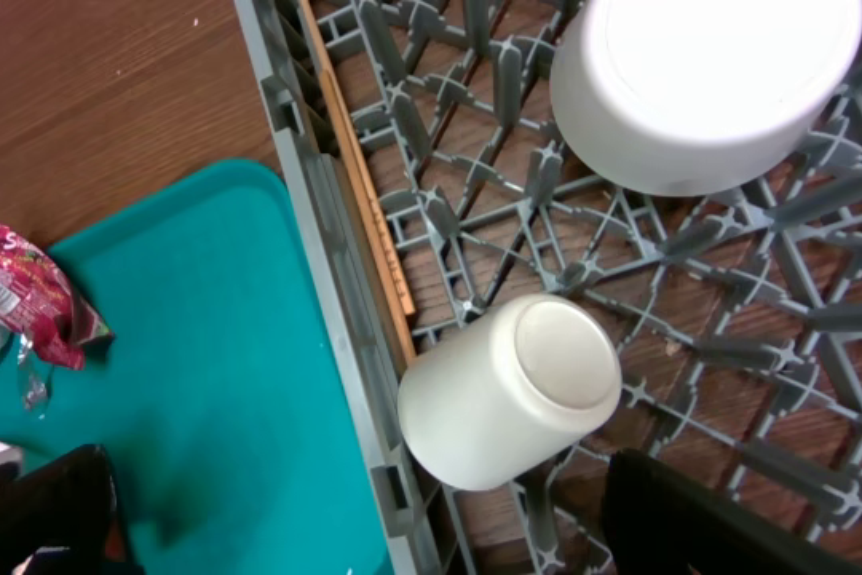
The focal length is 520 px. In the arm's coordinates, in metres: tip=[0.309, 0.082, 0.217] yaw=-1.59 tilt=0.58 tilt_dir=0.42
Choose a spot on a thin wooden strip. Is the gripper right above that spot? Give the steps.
Thin wooden strip: pixel (361, 190)
Spot straight below the gripper: (435, 396)
Gap right in the picture ≈ -0.053 m
Gap up in the picture ≈ 0.111 m
Picture right, in the arm's axes = (cos(yaw), sin(yaw)) = (cos(-1.59), sin(-1.59)) = (-0.019, -1.000)
Picture up, in the arm's axes = (-sin(yaw), cos(yaw)) = (1.000, -0.019)
Move = gap right × picture right + gap up × picture up = -0.053 × (-0.019, -1.000) + 0.111 × (1.000, -0.019) = (0.112, 0.051) m
Target = tip + move = (0.309, 0.082) + (0.112, 0.051) = (0.421, 0.133) m
Length of the move = √(0.112² + 0.051²) = 0.123 m
Lined up (within 0.02 m)? 0.123 ≥ 0.02, so no
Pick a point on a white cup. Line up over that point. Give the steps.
White cup: pixel (505, 392)
Spot straight below the gripper: (435, 396)
Gap right in the picture ≈ 0.028 m
Gap up in the picture ≈ 0.005 m
Picture right, in the arm's axes = (cos(yaw), sin(yaw)) = (cos(-1.59), sin(-1.59)) = (-0.019, -1.000)
Picture up, in the arm's axes = (-sin(yaw), cos(yaw)) = (1.000, -0.019)
Move = gap right × picture right + gap up × picture up = 0.028 × (-0.019, -1.000) + 0.005 × (1.000, -0.019) = (0.004, -0.028) m
Target = tip + move = (0.309, 0.082) + (0.004, -0.028) = (0.313, 0.054) m
Length of the move = √(0.004² + (-0.028)²) = 0.028 m
Lined up before moving (within 0.02 m)? 0.028 ≥ 0.02, so no
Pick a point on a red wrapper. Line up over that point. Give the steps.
Red wrapper: pixel (26, 296)
Spot straight below the gripper: (435, 396)
Gap right in the picture ≈ -0.308 m
Gap up in the picture ≈ 0.050 m
Picture right, in the arm's axes = (cos(yaw), sin(yaw)) = (cos(-1.59), sin(-1.59)) = (-0.019, -1.000)
Picture up, in the arm's axes = (-sin(yaw), cos(yaw)) = (1.000, -0.019)
Move = gap right × picture right + gap up × picture up = -0.308 × (-0.019, -1.000) + 0.050 × (1.000, -0.019) = (0.056, 0.307) m
Target = tip + move = (0.309, 0.082) + (0.056, 0.307) = (0.365, 0.389) m
Length of the move = √(0.056² + 0.307²) = 0.312 m
Lined up before moving (within 0.02 m)? 0.312 ≥ 0.02, so no
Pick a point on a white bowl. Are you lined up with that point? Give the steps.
White bowl: pixel (698, 80)
Spot straight below the gripper: (435, 396)
Gap right in the picture ≈ 0.104 m
Gap up in the picture ≈ 0.127 m
Picture right, in the arm's axes = (cos(yaw), sin(yaw)) = (cos(-1.59), sin(-1.59)) = (-0.019, -1.000)
Picture up, in the arm's axes = (-sin(yaw), cos(yaw)) = (1.000, -0.019)
Move = gap right × picture right + gap up × picture up = 0.104 × (-0.019, -1.000) + 0.127 × (1.000, -0.019) = (0.125, -0.106) m
Target = tip + move = (0.309, 0.082) + (0.125, -0.106) = (0.434, -0.024) m
Length of the move = √(0.125² + (-0.106)²) = 0.164 m
Lined up (within 0.02 m)? 0.164 ≥ 0.02, so no
